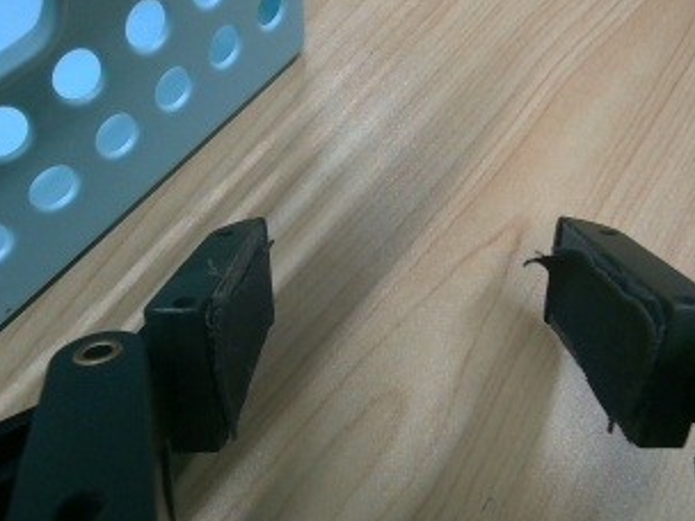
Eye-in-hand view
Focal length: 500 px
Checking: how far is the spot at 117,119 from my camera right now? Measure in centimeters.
9.8 centimeters

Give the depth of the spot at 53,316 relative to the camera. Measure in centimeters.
10.7 centimeters

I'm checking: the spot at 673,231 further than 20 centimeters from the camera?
no

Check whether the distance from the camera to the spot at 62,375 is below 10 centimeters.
yes

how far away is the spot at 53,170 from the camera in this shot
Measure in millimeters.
93 millimeters

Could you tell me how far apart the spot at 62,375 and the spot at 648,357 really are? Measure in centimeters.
7.7 centimeters

